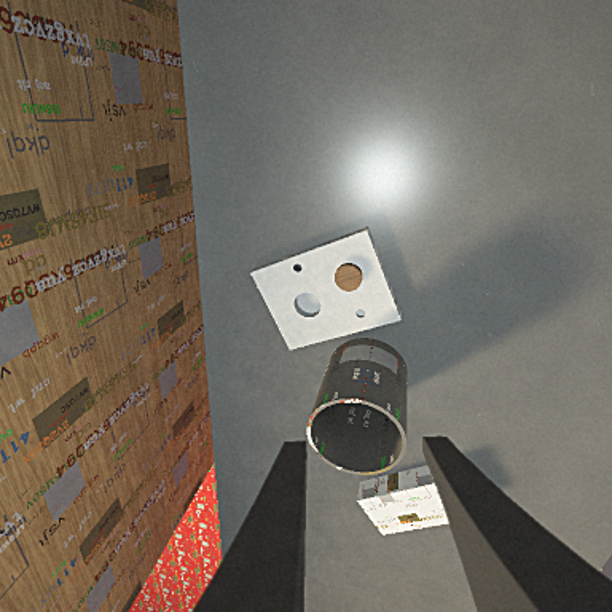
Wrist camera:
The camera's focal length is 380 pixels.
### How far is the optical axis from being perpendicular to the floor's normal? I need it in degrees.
60°.

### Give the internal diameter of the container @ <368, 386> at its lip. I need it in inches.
3 in.

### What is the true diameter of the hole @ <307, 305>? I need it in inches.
1 in.

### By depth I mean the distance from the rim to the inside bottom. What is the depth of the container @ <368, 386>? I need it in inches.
4 in.

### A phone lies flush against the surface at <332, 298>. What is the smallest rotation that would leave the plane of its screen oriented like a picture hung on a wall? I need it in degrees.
89°.

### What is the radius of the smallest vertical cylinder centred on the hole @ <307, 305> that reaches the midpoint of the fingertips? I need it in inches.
5 in.

